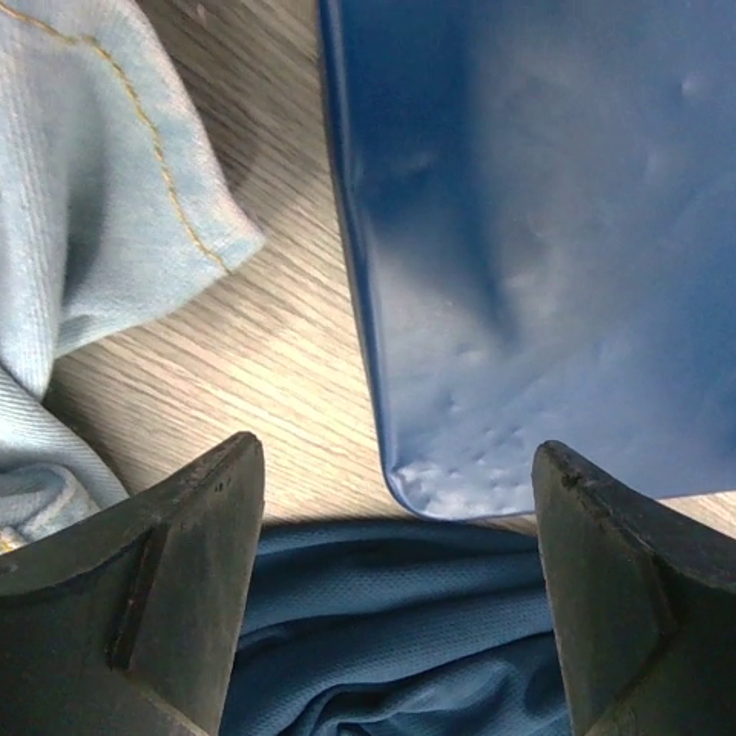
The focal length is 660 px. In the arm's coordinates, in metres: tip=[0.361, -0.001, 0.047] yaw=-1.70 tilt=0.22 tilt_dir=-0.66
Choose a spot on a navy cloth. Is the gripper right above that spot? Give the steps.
Navy cloth: pixel (399, 644)
Spot straight below the gripper: (386, 388)
Offset right in the picture ≈ 0.001 m
Offset up in the picture ≈ -0.090 m
Picture right, in the arm's axes = (cos(yaw), sin(yaw)) = (cos(-1.70), sin(-1.70)) = (-0.129, -0.992)
Picture up, in the arm's axes = (-sin(yaw), cos(yaw)) = (0.992, -0.129)
Move = offset right × picture right + offset up × picture up = 0.001 × (-0.129, -0.992) + (-0.090) × (0.992, -0.129) = (-0.089, 0.011) m
Goal = tip + move = (0.361, -0.001) + (-0.089, 0.011) = (0.272, 0.010) m
Length of the move = √((-0.089)² + 0.011²) = 0.090 m
Lined up (within 0.02 m)? 0.090 ≥ 0.02, so no
